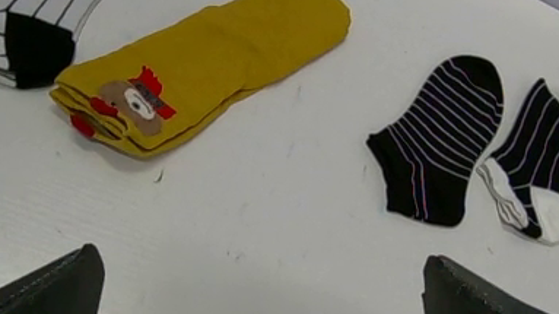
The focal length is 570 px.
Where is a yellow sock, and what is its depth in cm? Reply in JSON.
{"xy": [145, 98], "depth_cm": 41.6}
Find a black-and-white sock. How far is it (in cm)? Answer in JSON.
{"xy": [12, 18], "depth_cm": 40.6}
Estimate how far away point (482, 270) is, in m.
0.468
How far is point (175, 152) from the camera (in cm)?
41.9
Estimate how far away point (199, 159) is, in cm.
42.3
